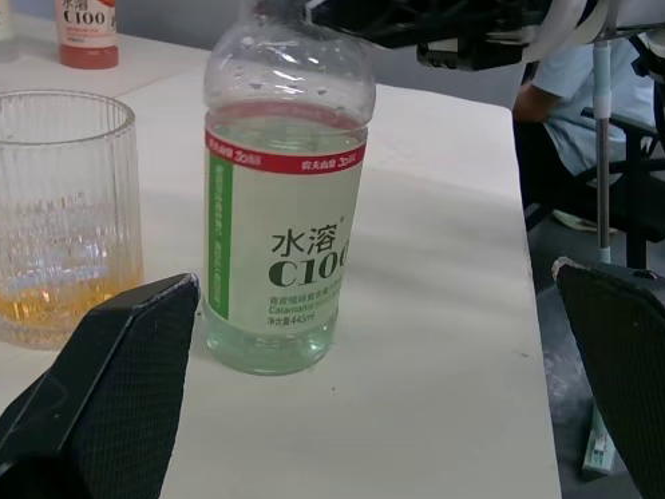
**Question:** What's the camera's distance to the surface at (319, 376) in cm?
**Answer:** about 23.5cm

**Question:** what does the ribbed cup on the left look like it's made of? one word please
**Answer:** glass

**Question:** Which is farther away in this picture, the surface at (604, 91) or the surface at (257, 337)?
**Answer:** the surface at (604, 91)

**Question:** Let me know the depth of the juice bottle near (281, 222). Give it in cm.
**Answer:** about 19.5cm

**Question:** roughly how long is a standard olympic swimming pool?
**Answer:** 50 metres

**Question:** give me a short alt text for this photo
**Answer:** drink bottle and ribbed cup on a white table

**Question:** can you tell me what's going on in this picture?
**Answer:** a clear bottle with a pale green label stands on a white table beside a ribbed cup holding a little amber liquid, with dark gripper fingers at the edges and part of a person in the background.

